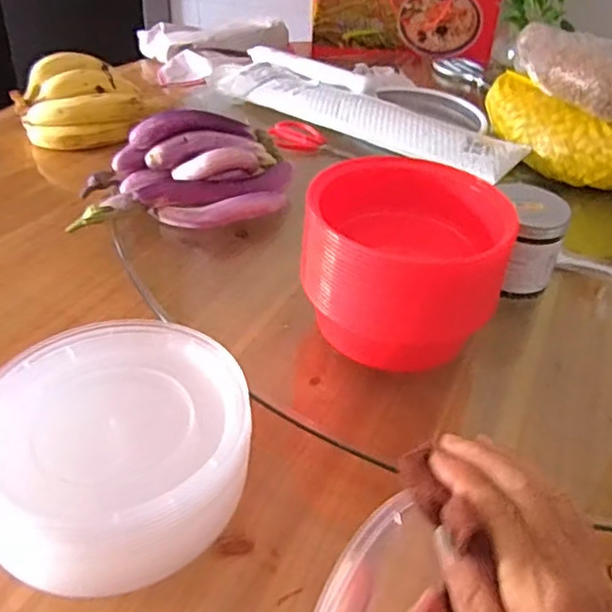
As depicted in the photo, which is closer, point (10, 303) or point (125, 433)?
point (125, 433)

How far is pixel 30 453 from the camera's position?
1.391 ft

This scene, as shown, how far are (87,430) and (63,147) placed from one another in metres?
0.57

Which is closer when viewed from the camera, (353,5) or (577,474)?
(577,474)

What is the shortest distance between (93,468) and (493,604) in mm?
264

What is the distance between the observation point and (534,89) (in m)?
0.86

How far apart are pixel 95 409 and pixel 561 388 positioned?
0.39 metres

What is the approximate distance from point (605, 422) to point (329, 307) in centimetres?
25.9

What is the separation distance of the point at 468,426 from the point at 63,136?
67.0 centimetres

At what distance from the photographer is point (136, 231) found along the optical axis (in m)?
0.71

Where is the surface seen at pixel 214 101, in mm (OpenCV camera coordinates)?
(-147, -331, 1020)

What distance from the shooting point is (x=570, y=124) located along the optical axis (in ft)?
2.62

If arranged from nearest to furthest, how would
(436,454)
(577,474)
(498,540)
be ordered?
1. (498,540)
2. (436,454)
3. (577,474)

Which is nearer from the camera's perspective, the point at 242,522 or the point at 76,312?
the point at 242,522

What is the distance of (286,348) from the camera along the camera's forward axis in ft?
1.95

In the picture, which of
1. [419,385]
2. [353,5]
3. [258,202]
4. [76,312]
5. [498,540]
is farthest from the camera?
[353,5]

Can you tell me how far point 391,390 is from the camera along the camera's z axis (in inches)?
22.37

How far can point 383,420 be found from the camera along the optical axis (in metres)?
0.54

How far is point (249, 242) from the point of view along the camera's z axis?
73.6 centimetres

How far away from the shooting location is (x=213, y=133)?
2.424ft

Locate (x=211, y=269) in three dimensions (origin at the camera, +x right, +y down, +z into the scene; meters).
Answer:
(-0.104, -0.041, 0.710)

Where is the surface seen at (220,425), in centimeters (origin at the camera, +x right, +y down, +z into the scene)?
(-5.8, 8.0, 44.3)

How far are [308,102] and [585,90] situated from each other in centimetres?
38.8
